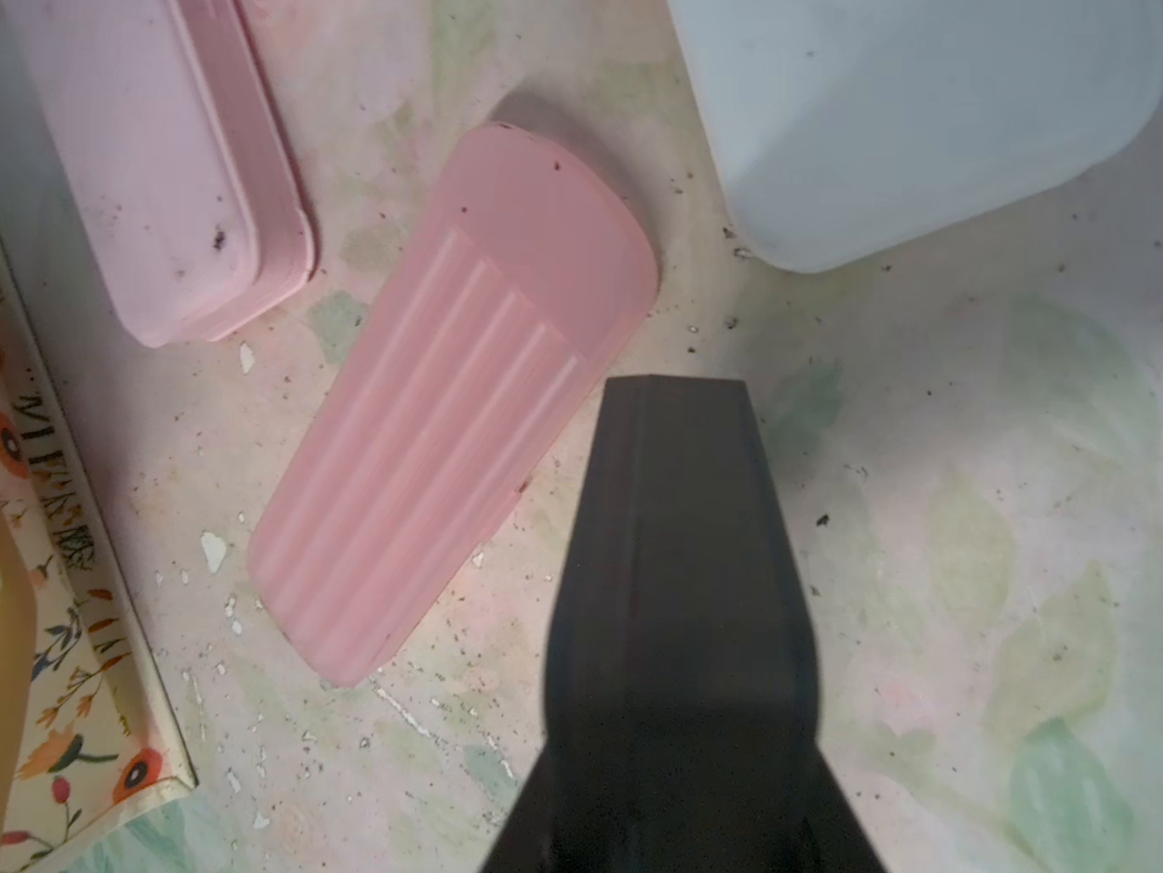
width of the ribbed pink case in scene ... 79 millimeters.
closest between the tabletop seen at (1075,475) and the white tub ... The white tub.
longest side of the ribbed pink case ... 224 millimeters.
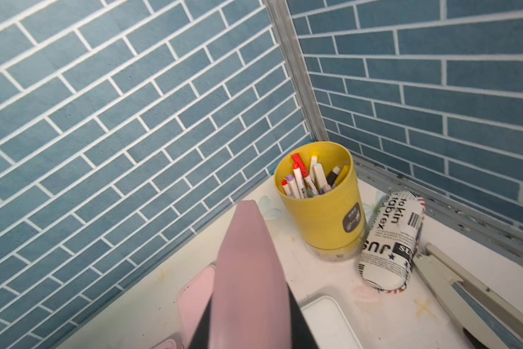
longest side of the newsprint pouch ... 159 millimeters.
